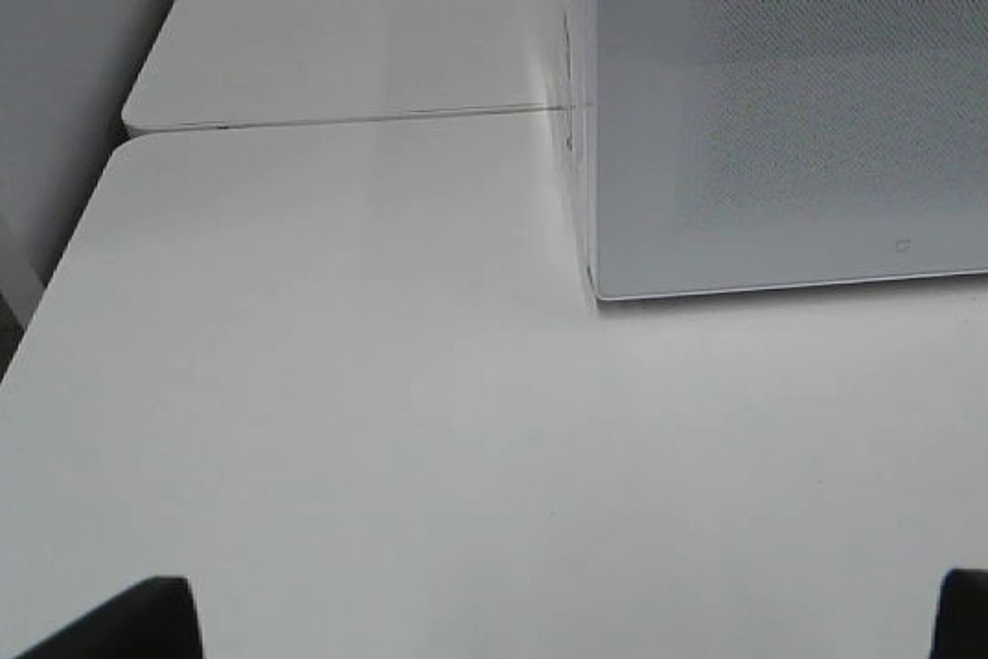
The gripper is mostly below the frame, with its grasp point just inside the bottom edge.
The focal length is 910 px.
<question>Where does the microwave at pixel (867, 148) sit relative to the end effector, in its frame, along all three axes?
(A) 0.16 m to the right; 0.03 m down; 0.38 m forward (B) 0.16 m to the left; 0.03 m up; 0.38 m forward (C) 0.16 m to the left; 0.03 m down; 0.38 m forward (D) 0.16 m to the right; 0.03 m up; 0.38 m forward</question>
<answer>(D)</answer>
